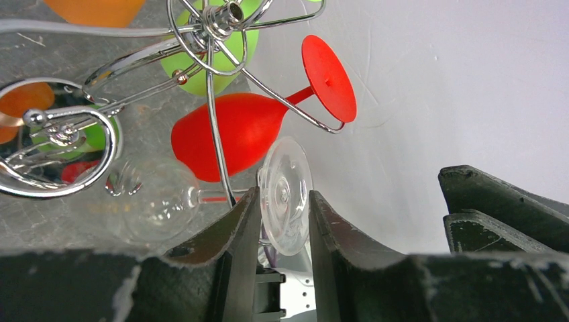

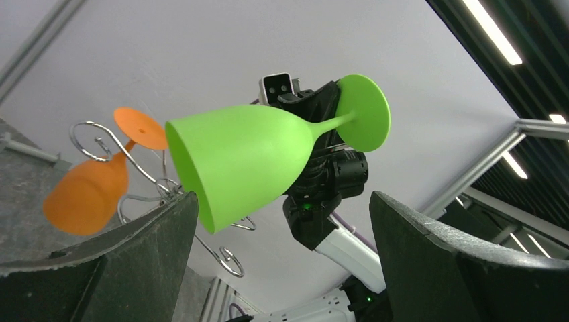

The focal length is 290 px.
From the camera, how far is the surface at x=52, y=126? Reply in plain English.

The distance between the lens and the surface at x=52, y=126 is 73.5 cm.

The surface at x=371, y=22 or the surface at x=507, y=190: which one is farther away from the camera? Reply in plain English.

Depth comparison of the surface at x=371, y=22 and the surface at x=507, y=190: the farther is the surface at x=507, y=190.

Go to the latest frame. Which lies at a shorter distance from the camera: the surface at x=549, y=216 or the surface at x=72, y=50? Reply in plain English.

From the camera's viewpoint, the closer of the surface at x=549, y=216 and the surface at x=72, y=50 is the surface at x=72, y=50.

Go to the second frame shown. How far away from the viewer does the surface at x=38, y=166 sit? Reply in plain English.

The picture puts the surface at x=38, y=166 at a depth of 65.0 cm.

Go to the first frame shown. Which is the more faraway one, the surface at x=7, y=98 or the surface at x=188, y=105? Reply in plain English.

Between the surface at x=7, y=98 and the surface at x=188, y=105, the more distant from the lens is the surface at x=188, y=105.

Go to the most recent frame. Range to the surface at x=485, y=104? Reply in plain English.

The camera sees the surface at x=485, y=104 at a depth of 77.6 cm.

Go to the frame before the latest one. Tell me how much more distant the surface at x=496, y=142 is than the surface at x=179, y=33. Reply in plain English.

The camera's distance to the surface at x=496, y=142 is greater than its distance to the surface at x=179, y=33 by 31.9 cm.

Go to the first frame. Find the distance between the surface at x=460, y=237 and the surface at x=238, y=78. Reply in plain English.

Measured point to point, the surface at x=460, y=237 and the surface at x=238, y=78 are 58.4 cm apart.

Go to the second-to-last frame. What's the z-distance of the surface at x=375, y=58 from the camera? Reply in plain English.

Along the camera's viewing axis, the surface at x=375, y=58 is 52.3 cm out.

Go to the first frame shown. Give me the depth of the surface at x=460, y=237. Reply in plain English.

The scene depth at the surface at x=460, y=237 is 11.8 cm.

